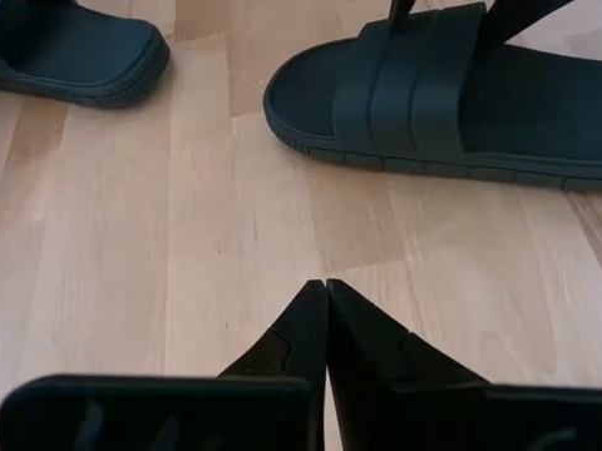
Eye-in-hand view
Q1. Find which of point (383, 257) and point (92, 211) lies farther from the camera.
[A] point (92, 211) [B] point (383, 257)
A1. A

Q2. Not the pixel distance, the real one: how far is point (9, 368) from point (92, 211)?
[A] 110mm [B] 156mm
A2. A

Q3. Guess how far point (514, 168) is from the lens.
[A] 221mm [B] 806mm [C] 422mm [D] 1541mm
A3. A

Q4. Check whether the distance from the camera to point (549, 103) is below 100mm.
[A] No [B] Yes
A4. A

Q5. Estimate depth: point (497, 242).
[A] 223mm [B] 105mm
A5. A

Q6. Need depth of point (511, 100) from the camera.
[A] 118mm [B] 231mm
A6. B

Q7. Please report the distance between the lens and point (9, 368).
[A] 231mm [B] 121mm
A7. A

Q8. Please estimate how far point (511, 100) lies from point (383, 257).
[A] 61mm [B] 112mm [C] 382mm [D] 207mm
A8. B

